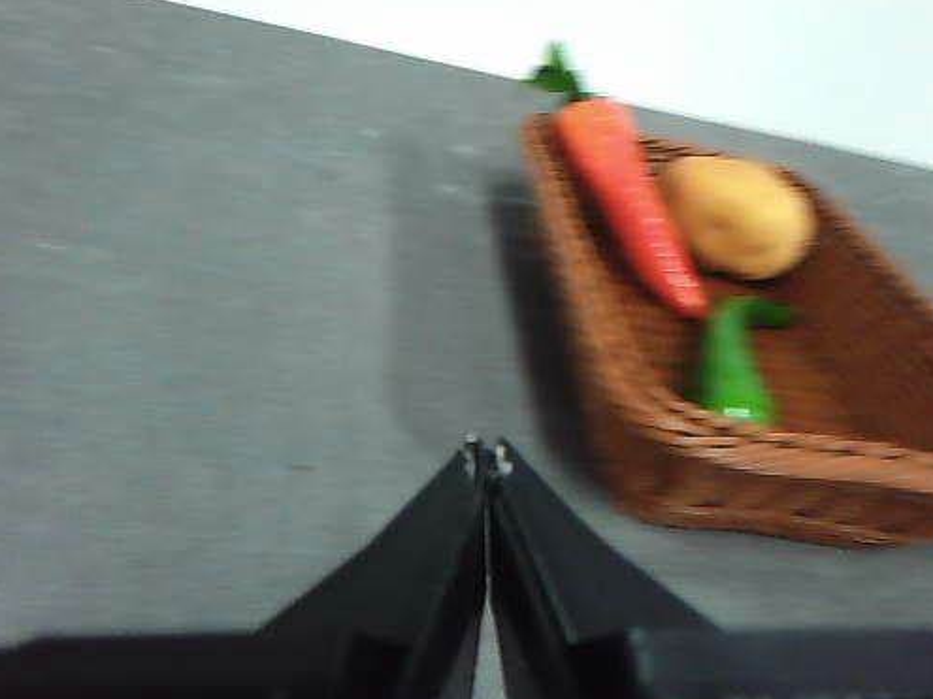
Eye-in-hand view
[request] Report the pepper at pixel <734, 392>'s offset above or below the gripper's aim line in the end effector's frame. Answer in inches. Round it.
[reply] down by 3
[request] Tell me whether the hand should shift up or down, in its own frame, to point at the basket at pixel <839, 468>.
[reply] down
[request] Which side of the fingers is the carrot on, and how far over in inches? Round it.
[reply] right by 2
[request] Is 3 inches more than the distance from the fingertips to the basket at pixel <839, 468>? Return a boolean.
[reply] False
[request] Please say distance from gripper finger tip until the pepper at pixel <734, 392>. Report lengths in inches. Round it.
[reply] 9
